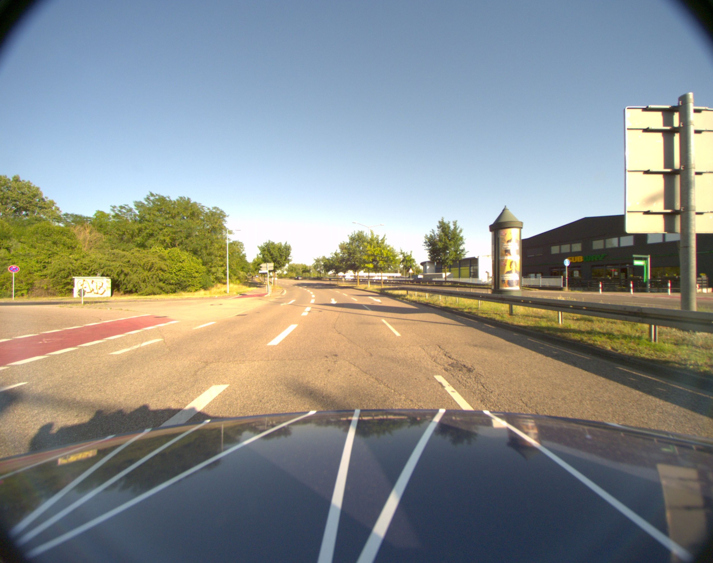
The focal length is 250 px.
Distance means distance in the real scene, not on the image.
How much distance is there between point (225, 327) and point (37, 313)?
13134mm

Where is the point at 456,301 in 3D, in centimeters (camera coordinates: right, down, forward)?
(492, 85, 1251)

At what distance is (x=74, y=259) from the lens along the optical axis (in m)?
27.9

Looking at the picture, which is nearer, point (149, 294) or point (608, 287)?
point (608, 287)

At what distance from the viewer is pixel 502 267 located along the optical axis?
14109 millimetres

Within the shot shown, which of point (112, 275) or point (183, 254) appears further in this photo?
point (183, 254)

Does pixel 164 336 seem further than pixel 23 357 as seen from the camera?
Yes

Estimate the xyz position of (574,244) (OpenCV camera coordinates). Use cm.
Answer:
(2655, -486, 3068)

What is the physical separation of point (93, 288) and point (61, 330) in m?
22.6

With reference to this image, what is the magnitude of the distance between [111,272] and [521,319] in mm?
35273

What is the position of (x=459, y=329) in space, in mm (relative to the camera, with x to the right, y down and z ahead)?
(3270, 1455, 8035)

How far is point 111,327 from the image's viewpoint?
974 cm

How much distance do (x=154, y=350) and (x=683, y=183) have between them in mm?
13402

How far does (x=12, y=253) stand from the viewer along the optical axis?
27.2 metres

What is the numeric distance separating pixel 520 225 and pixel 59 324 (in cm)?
2222

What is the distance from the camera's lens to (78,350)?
6569 mm

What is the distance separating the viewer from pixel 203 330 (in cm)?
897

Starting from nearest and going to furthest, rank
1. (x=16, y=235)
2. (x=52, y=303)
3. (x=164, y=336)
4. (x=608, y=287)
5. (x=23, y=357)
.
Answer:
1. (x=23, y=357)
2. (x=164, y=336)
3. (x=52, y=303)
4. (x=608, y=287)
5. (x=16, y=235)

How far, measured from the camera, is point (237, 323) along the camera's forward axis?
34.1 ft

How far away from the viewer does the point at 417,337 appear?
718cm

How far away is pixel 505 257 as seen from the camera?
14.0m

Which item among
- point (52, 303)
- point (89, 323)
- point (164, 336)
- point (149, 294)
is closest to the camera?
point (164, 336)

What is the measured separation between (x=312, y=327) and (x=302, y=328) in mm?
396
